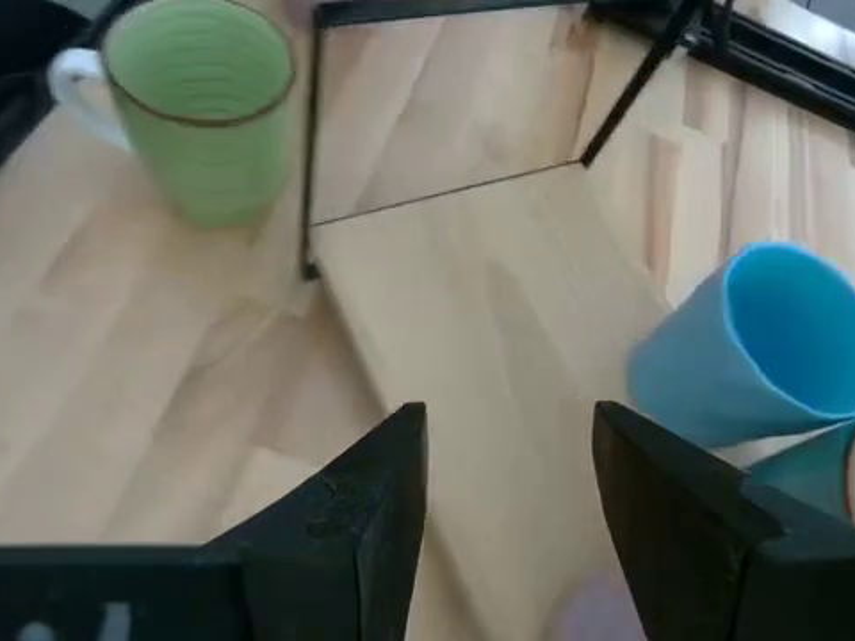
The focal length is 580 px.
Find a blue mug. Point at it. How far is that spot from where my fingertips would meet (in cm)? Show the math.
Where the fingertips would meet: pixel (518, 422), depth ≈ 10.9 cm
Blue mug: pixel (729, 397), depth ≈ 26.6 cm
Ahead = object depth - fingertip depth = 26.6 - 10.9 = 15.7 cm
Right of the fingertips ≈ 11.3 cm
Down from the fingertips ≈ 1.6 cm
Straight-line distance = √(ahead² + right² + down²) = √(15.7² + 11.3² + 1.6²) = 19.4 cm
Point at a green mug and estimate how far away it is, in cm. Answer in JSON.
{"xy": [195, 68], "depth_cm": 30.6}
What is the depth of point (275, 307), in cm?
34.3
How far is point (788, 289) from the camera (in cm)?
30.1
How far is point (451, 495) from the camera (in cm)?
28.2
